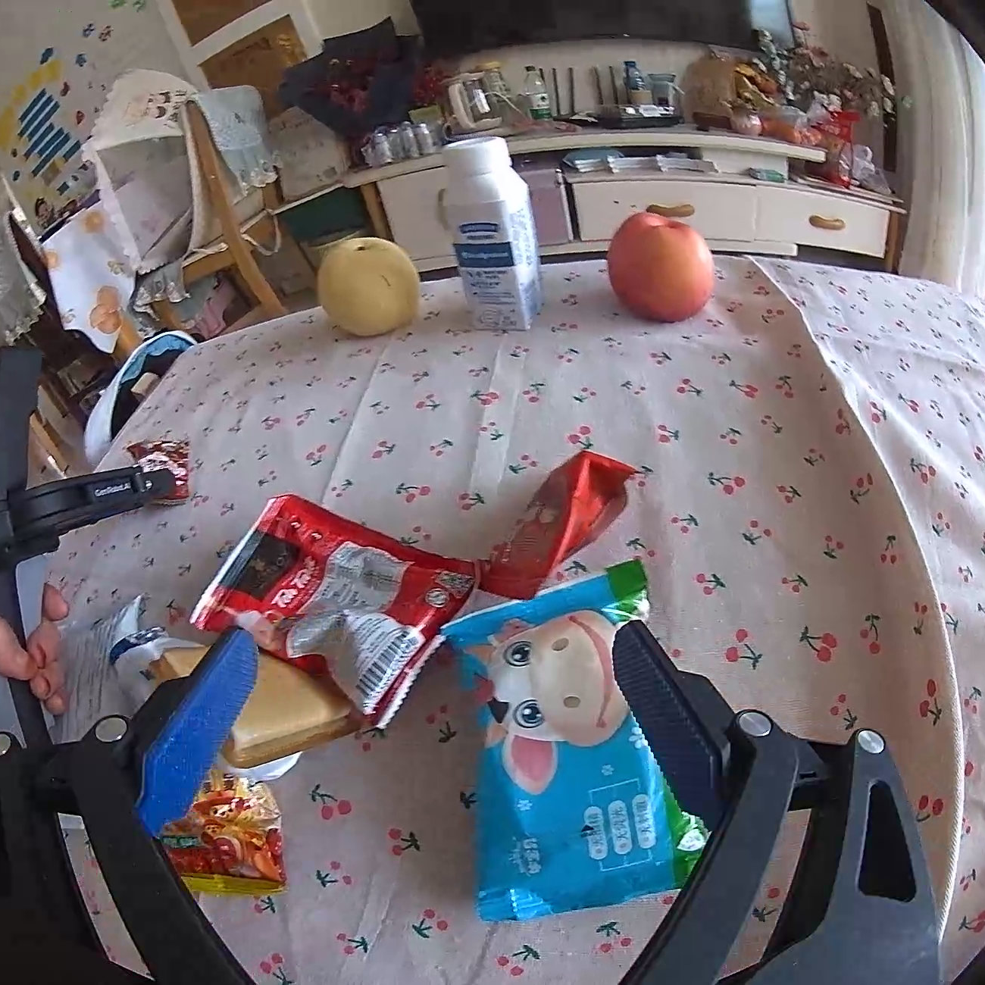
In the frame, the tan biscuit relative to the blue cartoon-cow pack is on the left.
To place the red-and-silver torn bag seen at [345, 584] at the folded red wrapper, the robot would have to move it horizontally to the right in the image.
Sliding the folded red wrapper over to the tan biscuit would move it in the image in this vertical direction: down.
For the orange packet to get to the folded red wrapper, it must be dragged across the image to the right.
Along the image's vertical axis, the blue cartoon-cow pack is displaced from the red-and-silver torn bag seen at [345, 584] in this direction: down.
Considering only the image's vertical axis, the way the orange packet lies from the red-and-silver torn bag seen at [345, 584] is down.
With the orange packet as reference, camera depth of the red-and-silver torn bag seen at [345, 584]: farther.
